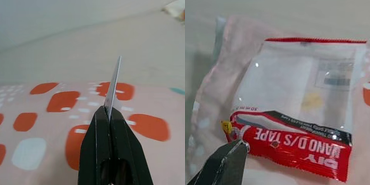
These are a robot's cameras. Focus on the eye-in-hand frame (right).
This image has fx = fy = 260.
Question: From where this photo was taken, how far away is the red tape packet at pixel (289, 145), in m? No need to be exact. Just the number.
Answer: 0.23

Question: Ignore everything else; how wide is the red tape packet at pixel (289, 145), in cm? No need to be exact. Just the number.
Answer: 4

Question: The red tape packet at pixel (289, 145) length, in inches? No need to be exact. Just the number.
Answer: 5

